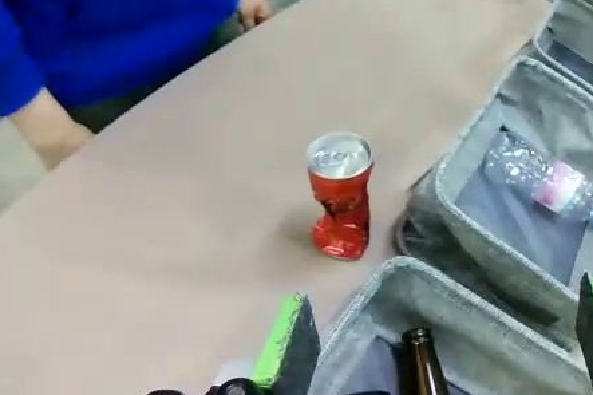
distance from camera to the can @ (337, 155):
37 centimetres
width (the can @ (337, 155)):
4 centimetres
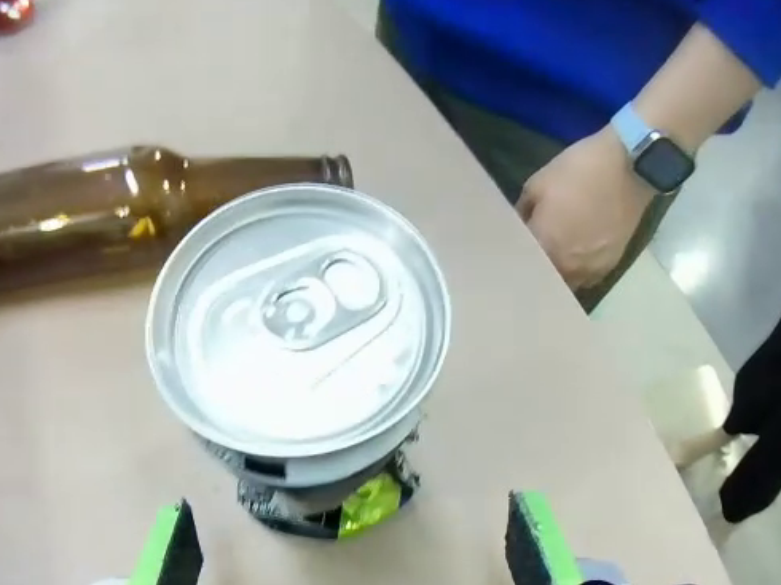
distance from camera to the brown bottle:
22 centimetres
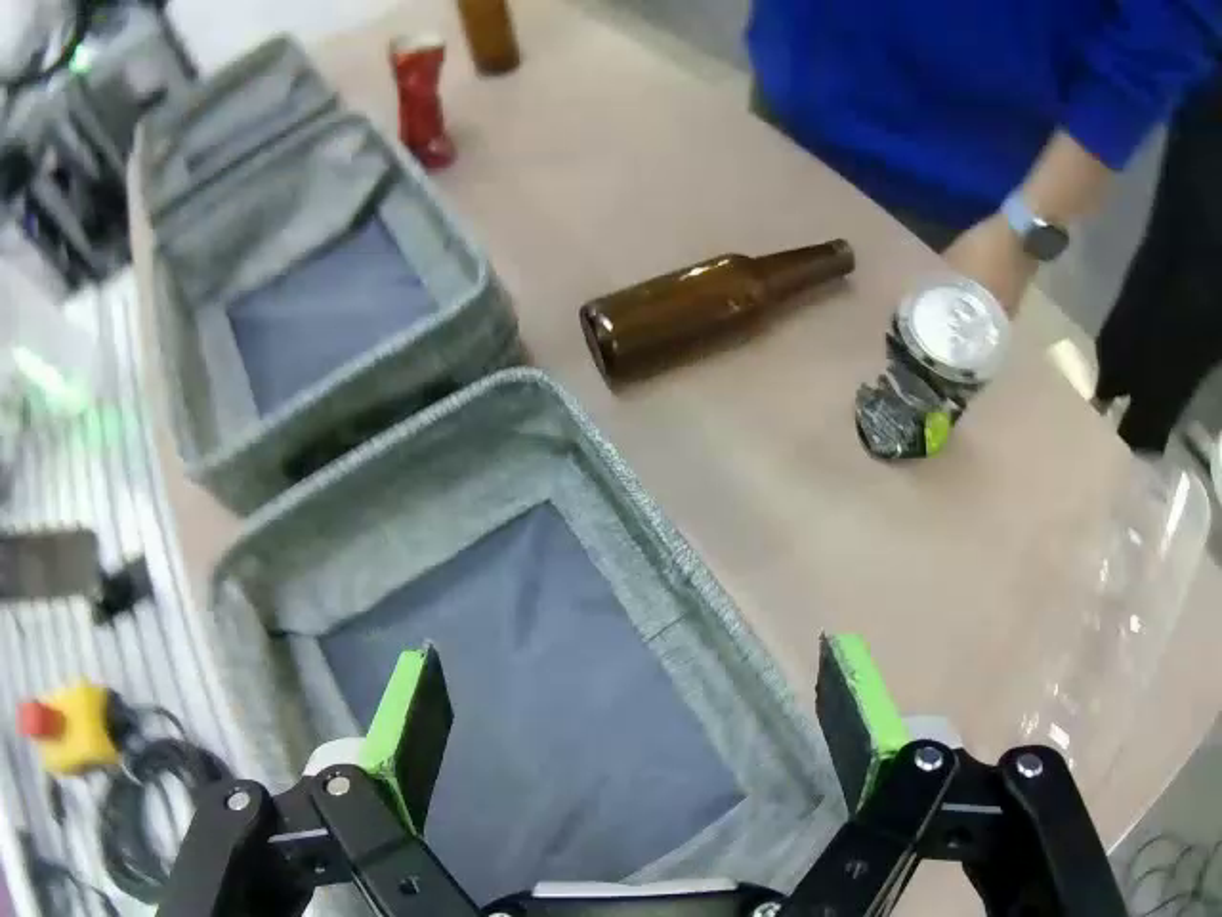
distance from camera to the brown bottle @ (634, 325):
42 centimetres
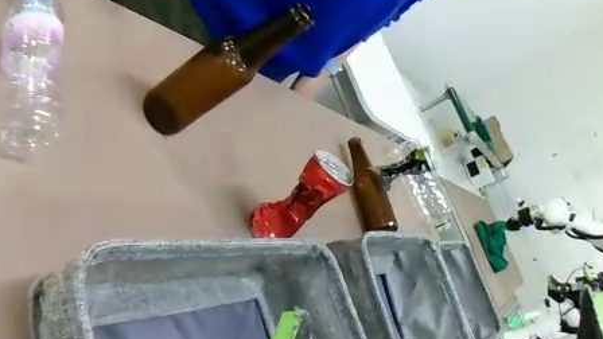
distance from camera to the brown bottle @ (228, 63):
42 centimetres
